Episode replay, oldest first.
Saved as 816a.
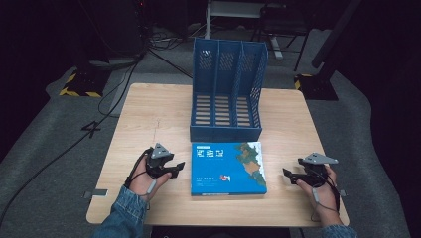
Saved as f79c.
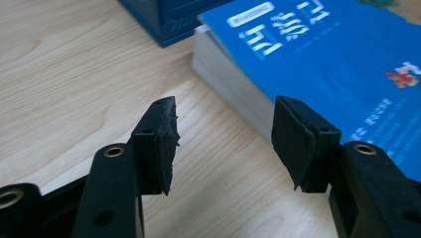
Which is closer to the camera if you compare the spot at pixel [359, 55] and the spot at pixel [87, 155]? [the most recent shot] the spot at pixel [87, 155]
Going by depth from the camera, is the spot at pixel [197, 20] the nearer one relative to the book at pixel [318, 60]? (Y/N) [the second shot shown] N
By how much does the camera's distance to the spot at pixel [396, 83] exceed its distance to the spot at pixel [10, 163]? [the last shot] 0.9 inches
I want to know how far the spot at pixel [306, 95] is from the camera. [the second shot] 5.5 inches
